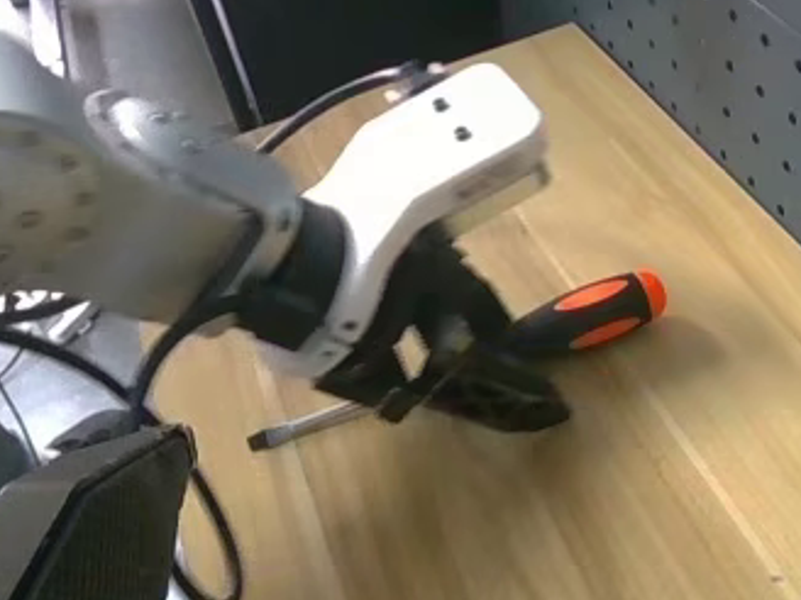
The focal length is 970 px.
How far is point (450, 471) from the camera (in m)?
0.381
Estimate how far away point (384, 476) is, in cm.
38.5
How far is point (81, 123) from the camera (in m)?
0.247
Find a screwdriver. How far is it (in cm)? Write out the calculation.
Location: (601, 310)
Endpoints: (574, 288), (595, 346)
Span in the image = sqrt((595 - 574)^2 + (346 - 288)^2) = 62 px
Real span: about 2.5 cm
Depth = focal length * real span / span in the image = 970 * 2.5 / 62 = 39.1 cm
